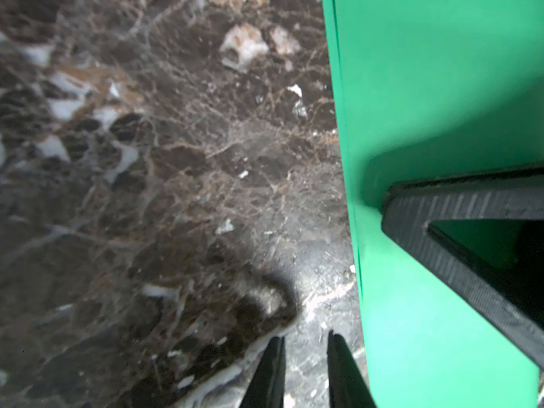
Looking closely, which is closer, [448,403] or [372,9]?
[372,9]

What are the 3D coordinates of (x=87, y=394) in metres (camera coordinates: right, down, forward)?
(-0.057, 0.056, 0.090)

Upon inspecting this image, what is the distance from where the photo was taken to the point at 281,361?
0.304ft

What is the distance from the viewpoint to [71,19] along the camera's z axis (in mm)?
78

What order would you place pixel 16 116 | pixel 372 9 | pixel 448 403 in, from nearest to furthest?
pixel 16 116 → pixel 372 9 → pixel 448 403

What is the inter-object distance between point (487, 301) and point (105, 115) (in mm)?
127

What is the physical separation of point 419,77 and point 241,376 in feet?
0.448

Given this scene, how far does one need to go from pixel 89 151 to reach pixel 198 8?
0.175 ft

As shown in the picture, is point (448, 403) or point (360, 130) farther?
point (448, 403)

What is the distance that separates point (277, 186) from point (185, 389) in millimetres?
76

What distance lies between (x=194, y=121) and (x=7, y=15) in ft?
0.161

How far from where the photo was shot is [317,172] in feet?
0.339

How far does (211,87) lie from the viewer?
0.294 ft

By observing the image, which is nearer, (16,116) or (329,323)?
(16,116)

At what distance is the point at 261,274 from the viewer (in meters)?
0.102

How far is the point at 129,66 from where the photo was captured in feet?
0.272

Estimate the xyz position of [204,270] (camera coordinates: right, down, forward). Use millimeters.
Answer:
(-23, 22, 96)

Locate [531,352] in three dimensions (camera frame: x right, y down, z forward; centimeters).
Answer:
(7.4, 4.0, 6.6)

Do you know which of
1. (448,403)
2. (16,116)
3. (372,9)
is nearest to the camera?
(16,116)

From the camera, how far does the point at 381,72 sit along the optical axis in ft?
0.337

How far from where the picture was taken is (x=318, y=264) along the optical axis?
108mm

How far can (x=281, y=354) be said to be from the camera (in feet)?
0.303

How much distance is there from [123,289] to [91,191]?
0.030 m
